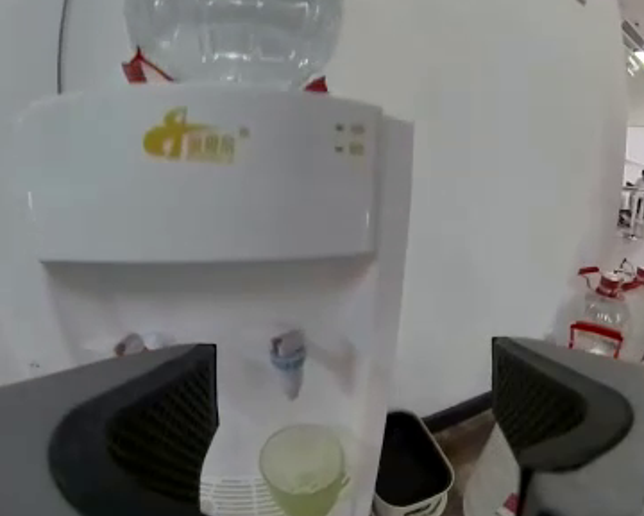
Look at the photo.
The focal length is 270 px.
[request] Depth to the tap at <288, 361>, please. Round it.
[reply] Approximately 19 cm
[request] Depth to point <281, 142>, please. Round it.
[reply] Approximately 15 cm
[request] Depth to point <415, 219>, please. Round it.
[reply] Approximately 51 cm
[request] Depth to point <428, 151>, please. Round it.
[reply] Approximately 47 cm
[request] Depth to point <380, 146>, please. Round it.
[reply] Approximately 17 cm
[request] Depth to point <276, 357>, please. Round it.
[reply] Approximately 19 cm
